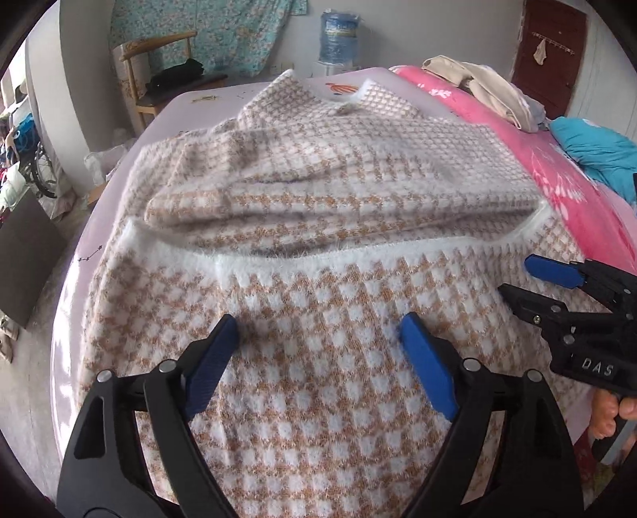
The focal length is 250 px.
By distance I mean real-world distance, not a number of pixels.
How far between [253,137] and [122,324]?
193mm

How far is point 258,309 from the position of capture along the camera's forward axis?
0.116 meters

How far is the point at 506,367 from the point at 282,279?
13.3cm

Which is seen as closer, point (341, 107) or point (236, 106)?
point (341, 107)

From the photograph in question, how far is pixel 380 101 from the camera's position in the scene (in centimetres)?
31.2

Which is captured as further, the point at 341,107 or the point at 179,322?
the point at 341,107

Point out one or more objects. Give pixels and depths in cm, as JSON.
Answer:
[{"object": "houndstooth sweater", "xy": [319, 223], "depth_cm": 15.8}, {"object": "white hem", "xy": [358, 259], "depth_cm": 12.9}]

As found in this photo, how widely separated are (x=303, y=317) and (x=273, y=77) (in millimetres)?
1853

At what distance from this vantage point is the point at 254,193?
0.153m

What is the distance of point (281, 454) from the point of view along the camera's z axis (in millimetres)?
82

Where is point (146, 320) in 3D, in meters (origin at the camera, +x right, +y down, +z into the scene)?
(-0.101, 0.039, 0.113)

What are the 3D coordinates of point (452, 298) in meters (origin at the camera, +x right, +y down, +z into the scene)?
(0.072, 0.024, 0.117)

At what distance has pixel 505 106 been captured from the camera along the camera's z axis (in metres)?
0.360

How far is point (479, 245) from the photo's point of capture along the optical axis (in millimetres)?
142

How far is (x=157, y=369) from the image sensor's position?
0.064m

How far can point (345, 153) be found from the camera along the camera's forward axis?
0.185 meters

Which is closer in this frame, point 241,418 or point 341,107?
point 241,418

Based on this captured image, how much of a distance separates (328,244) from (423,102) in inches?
16.15
